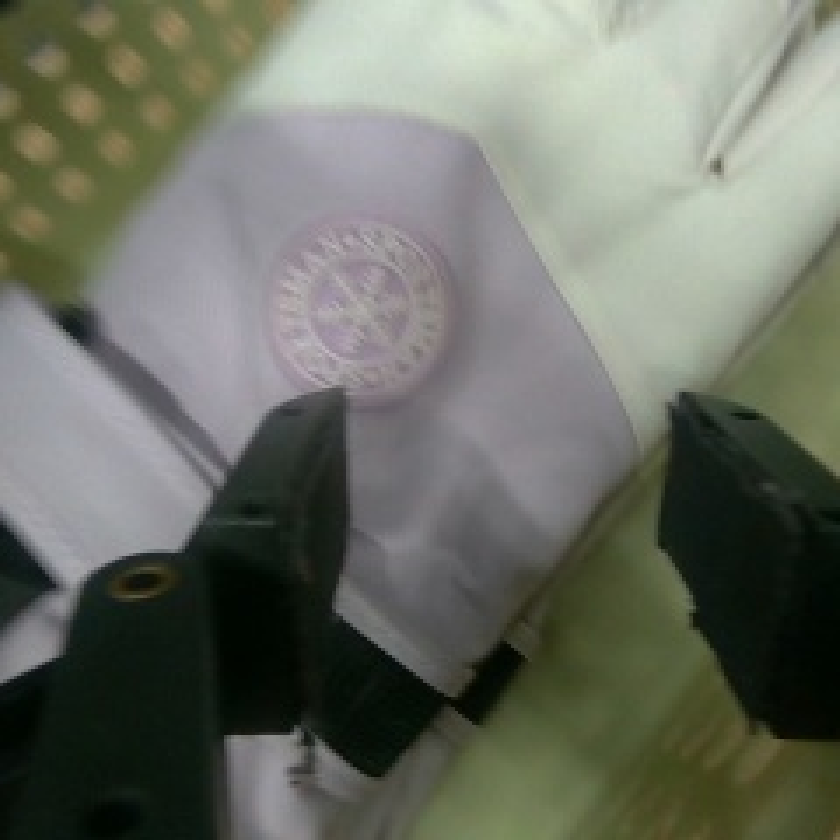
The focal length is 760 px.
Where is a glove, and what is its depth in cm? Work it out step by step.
Location: (425, 334)
Opposite edges: (164, 178), (601, 499)
Span in pixels = √((601 − 164)² + (499 − 178)²) = 542 px
Actual span ≈ 7.5 cm
Depth = focal length × actual span / span in pixels = 760 × 7.5 / 542 = 10.5 cm
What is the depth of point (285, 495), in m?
0.075
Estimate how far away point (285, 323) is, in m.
0.099
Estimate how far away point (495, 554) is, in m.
0.099
